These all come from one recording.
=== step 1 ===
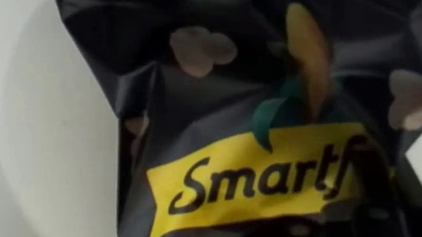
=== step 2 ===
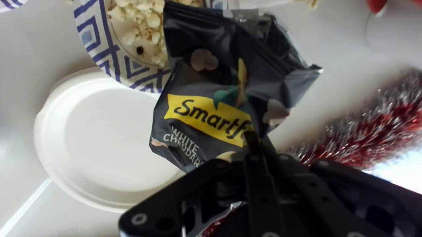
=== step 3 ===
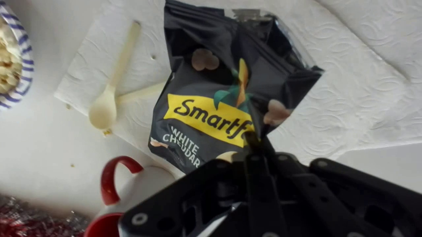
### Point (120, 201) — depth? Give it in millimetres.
About 266 mm.

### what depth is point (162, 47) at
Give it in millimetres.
About 295 mm.

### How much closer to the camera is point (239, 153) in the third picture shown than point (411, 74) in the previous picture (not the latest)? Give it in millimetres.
158 mm.

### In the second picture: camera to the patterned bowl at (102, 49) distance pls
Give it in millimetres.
About 258 mm.

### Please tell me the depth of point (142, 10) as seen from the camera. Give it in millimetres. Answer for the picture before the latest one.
About 255 mm.

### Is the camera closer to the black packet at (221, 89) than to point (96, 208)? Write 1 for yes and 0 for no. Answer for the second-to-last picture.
1

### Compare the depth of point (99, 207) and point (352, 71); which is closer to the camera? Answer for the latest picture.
Point (352, 71).

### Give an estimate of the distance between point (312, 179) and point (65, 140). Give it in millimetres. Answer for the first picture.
About 112 mm.

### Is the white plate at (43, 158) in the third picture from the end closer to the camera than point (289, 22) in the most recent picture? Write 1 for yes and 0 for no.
1

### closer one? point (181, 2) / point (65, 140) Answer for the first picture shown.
Point (181, 2).

